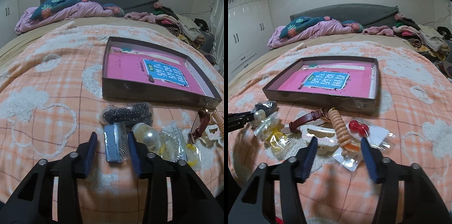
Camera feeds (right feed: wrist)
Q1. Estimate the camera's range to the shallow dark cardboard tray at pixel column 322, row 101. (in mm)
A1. 205

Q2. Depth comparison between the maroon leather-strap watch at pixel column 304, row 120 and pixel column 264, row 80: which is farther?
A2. pixel column 264, row 80

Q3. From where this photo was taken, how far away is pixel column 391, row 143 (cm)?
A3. 15.6

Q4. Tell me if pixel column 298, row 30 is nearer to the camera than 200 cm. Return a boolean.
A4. true

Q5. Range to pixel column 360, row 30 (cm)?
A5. 113.0

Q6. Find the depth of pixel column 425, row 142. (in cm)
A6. 14.2

